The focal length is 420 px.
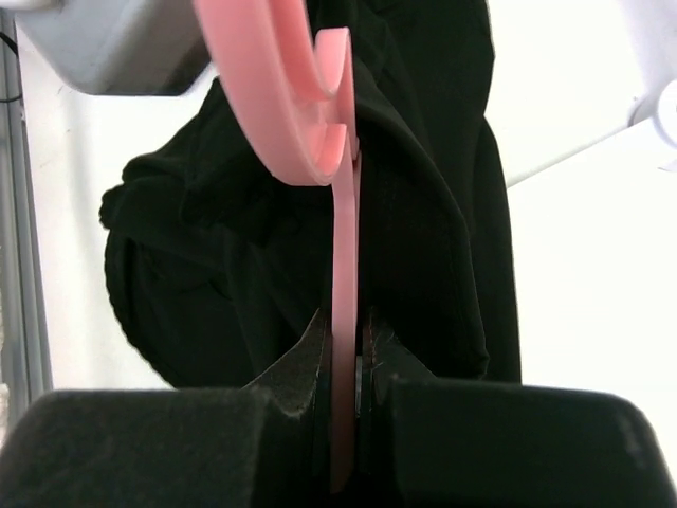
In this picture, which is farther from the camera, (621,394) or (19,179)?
(19,179)

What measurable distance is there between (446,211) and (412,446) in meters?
0.13

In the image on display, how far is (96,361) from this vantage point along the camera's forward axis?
297 millimetres

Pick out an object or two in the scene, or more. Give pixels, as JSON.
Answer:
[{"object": "shirt", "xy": [223, 243]}]

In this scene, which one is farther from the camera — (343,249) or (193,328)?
(193,328)

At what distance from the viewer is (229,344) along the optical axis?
0.873ft

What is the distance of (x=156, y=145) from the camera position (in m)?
0.34

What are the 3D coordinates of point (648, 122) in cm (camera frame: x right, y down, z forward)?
(19.2, -8.5, 25.9)

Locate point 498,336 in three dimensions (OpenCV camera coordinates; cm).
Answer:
(8.9, 4.5, 23.7)

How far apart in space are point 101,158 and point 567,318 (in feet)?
1.22

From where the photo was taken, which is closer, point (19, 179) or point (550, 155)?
point (550, 155)

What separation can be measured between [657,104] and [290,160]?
0.29 metres

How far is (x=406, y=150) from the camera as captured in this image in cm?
14.9

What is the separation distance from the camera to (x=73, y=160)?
0.35 meters

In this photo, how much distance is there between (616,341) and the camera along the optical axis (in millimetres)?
250

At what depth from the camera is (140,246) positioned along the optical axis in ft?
0.93

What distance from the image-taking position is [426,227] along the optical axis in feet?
0.51
